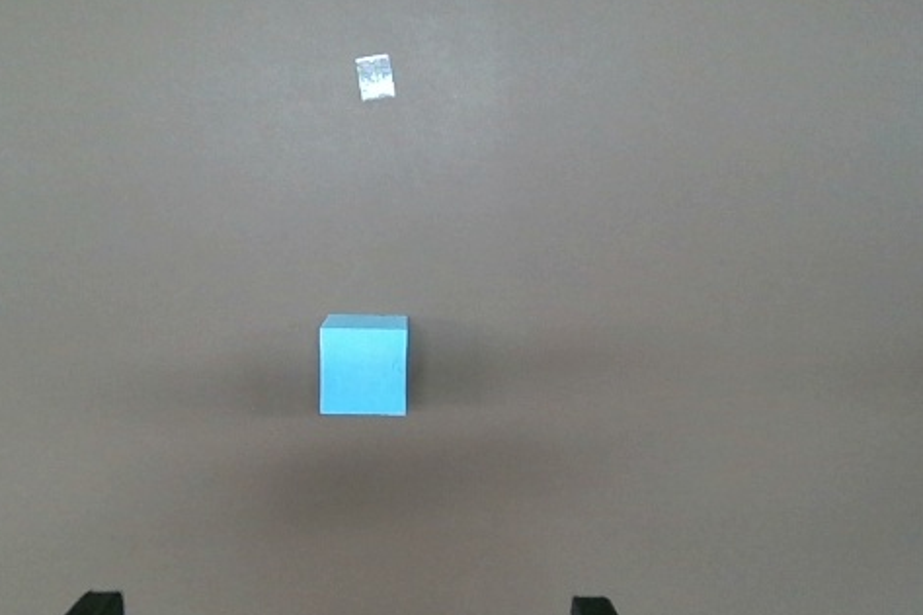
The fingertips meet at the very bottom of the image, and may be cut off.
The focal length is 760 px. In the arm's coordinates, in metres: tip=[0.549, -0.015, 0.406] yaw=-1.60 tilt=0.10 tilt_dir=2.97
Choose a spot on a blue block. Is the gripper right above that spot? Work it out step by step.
Blue block: pixel (363, 350)
Where the gripper would land: (392, 303)
Gap right in the picture ~ -0.018 m
Gap up in the picture ~ -0.022 m
Picture right, in the arm's axes = (cos(yaw), sin(yaw)) = (cos(-1.60), sin(-1.60)) = (-0.029, -1.000)
Picture up, in the arm's axes = (-sin(yaw), cos(yaw)) = (1.000, -0.029)
Move = gap right * picture right + gap up * picture up = -0.018 * (-0.029, -1.000) + (-0.022) * (1.000, -0.029) = (-0.021, 0.019) m
Goal = tip + move = (0.549, -0.015) + (-0.021, 0.019) = (0.528, 0.004) m
Length of the move = sqrt((-0.021)**2 + 0.019**2) = 0.028 m
Lined up (within 0.02 m)? 0.028 >= 0.02, so no
